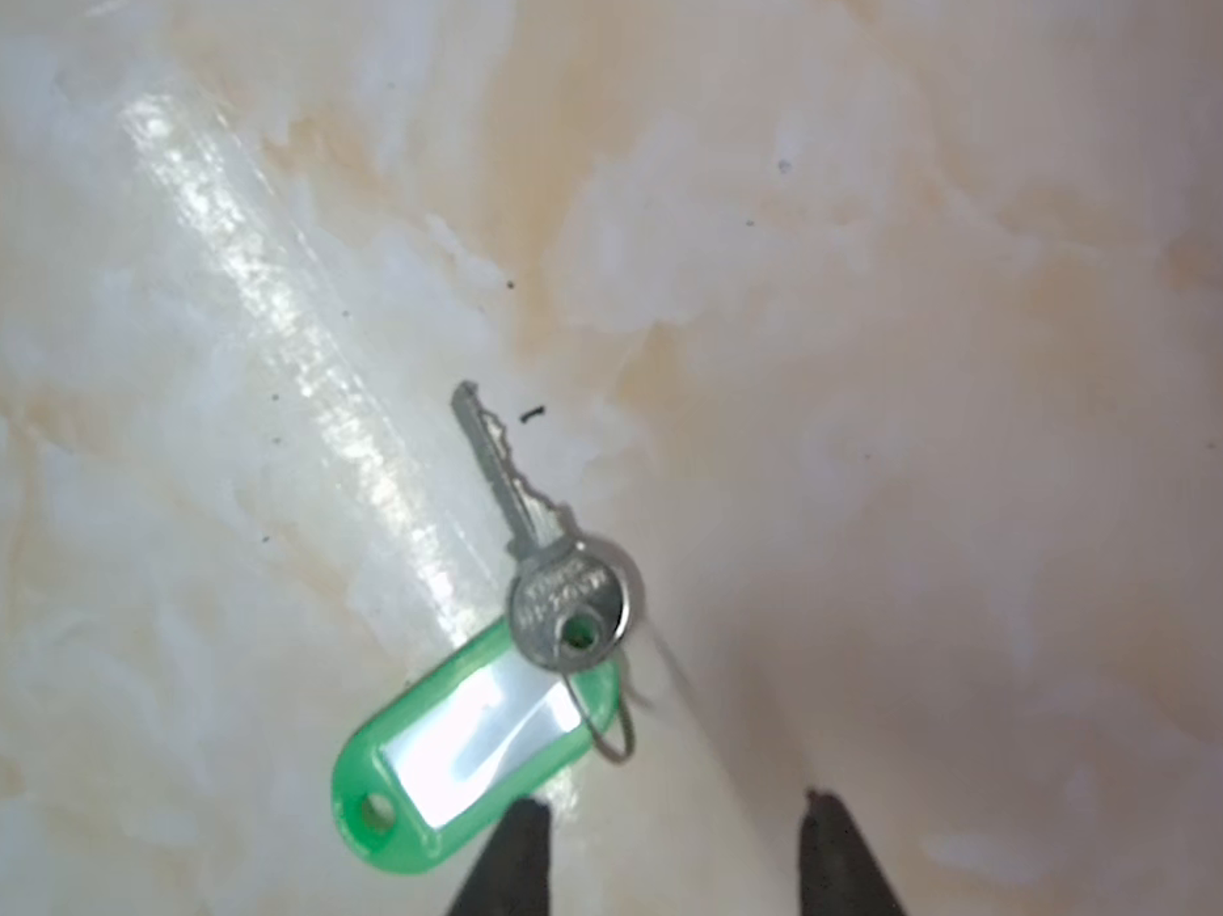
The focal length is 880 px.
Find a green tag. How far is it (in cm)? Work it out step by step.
Position in the image: (480, 731)
Opposite edges: (344, 838), (555, 674)
Size in pixels = sqrt((555 - 344)^2 + (838 - 674)^2) = 267 px
True size ≈ 4.0 cm
Depth = focal length * true size / size in pixels = 880 * 4.0 / 267 = 13.2 cm
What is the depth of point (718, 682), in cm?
13.0
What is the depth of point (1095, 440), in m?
0.12
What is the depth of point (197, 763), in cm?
13.5
